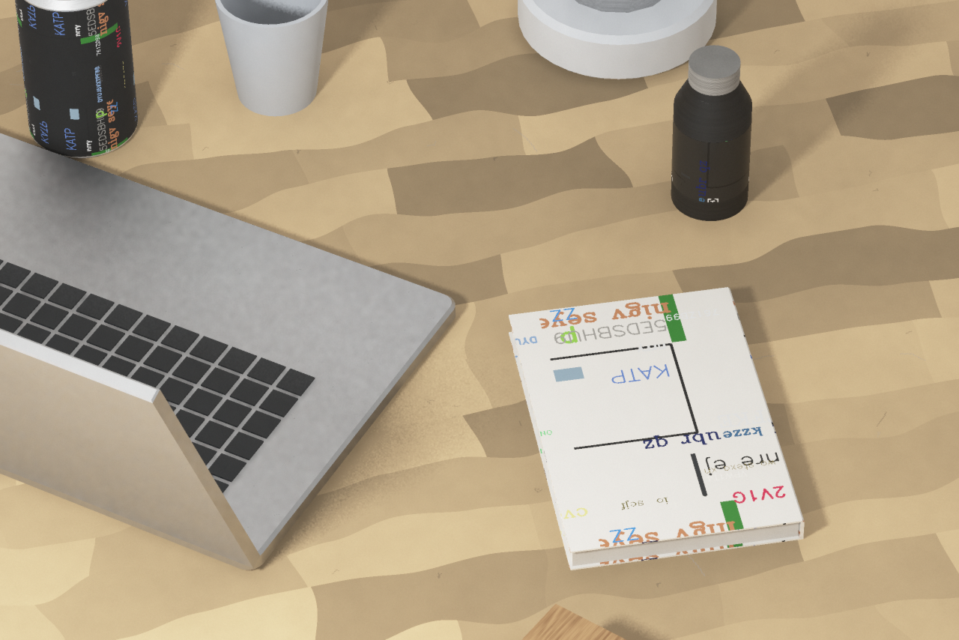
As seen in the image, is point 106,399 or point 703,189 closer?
point 106,399

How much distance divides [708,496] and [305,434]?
0.228 meters

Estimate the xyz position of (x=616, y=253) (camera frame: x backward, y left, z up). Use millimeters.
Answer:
(-2454, -80, 39)

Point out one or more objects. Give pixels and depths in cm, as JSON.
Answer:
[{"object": "bottle", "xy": [711, 137], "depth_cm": 242.8}, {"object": "book", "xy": [653, 429], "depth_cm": 232.8}]

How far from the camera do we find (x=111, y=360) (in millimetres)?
2373

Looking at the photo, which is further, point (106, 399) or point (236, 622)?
point (236, 622)

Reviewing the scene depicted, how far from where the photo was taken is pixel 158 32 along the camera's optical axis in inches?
102.53

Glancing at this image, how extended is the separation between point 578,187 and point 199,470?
426 mm

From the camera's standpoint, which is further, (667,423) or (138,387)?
(667,423)

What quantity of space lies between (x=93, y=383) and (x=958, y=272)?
58.8cm

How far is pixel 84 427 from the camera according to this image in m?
2.172

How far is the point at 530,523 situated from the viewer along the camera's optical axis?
229.6 centimetres

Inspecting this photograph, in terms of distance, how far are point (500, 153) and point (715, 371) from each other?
0.779ft

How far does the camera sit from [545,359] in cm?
236.9

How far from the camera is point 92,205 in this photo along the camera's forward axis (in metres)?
2.470

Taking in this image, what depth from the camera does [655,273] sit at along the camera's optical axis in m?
2.441

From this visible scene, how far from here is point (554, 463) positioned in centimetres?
230.9

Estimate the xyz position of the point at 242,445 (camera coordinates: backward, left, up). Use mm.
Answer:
(-2323, 132, -70)
